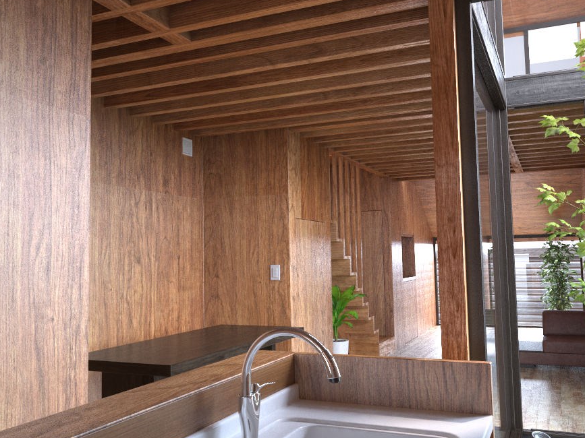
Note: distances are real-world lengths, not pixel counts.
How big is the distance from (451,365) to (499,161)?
2.97 m

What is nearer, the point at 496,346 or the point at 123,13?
the point at 123,13

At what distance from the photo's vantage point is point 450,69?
2413 millimetres

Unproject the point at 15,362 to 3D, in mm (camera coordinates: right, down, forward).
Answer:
(-868, 449, 1878)

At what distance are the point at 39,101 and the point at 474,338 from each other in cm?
183

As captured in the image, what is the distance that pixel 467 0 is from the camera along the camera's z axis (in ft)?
8.06

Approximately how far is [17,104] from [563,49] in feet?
12.1

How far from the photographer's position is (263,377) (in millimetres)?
1600

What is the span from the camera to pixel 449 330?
2362 mm

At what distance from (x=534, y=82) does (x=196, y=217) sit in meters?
2.88

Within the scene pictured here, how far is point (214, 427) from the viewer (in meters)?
1.34

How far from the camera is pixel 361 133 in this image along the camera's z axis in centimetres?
535

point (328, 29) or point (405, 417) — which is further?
point (328, 29)

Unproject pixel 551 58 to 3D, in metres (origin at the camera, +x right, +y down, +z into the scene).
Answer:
(1.83, -1.14, 4.23)

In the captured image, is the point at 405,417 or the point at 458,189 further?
the point at 458,189

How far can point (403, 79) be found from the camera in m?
3.64

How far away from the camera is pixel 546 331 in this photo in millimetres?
6798

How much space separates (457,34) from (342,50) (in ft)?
2.67

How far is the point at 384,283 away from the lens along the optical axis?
8.58m

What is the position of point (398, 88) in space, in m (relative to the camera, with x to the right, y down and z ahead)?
(0.69, -0.85, 3.88)

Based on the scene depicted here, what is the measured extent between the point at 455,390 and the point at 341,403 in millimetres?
322

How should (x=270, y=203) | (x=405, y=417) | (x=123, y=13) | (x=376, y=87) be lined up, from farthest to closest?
(x=270, y=203)
(x=376, y=87)
(x=123, y=13)
(x=405, y=417)

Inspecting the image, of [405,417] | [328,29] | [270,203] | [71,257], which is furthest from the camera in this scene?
[270,203]
